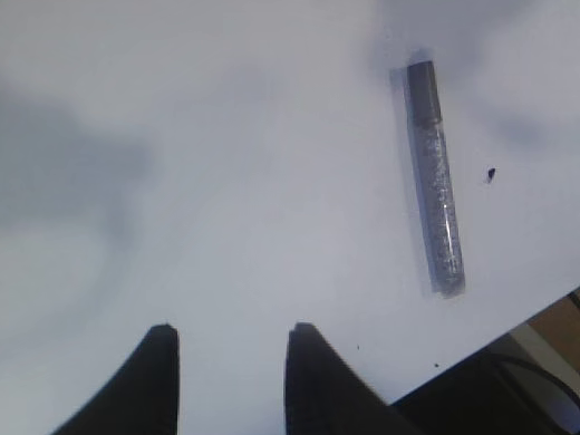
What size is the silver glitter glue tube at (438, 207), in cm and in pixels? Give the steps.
Actual size ~ 12.6 cm
Opposite edges: (418, 63), (450, 294)
Apparent size = sqrt((450 - 418)**2 + (294 - 63)**2) = 233 px
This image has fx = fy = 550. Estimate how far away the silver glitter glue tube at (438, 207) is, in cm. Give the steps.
Depth = focal length * actual size / apparent size = 550 * 12.6 / 233 = 29.7 cm
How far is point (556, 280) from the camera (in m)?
0.317
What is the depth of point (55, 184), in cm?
28.7
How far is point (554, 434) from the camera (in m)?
0.523
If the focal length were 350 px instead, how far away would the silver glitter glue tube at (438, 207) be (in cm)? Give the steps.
Depth = focal length * actual size / apparent size = 350 * 12.6 / 233 = 18.9 cm
